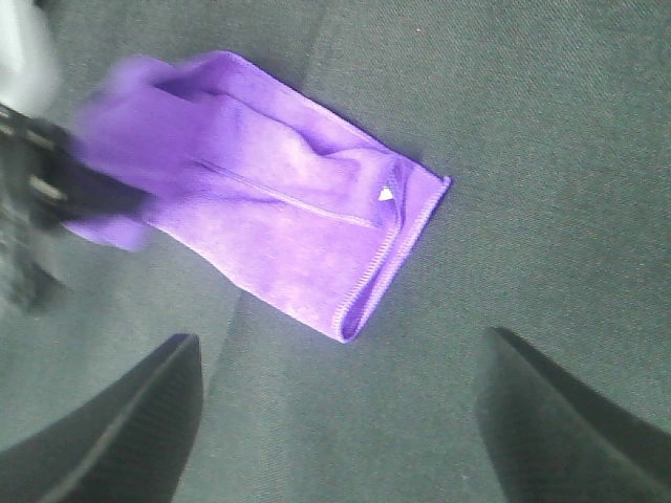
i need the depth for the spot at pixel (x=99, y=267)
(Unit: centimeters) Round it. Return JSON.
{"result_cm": 44}
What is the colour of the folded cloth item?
The folded cloth item is purple.
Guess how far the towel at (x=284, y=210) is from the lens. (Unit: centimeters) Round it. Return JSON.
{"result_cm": 35}
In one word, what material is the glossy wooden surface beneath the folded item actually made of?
Fabric
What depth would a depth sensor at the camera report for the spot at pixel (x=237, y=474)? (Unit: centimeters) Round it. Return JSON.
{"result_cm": 38}
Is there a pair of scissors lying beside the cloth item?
No, there is not.
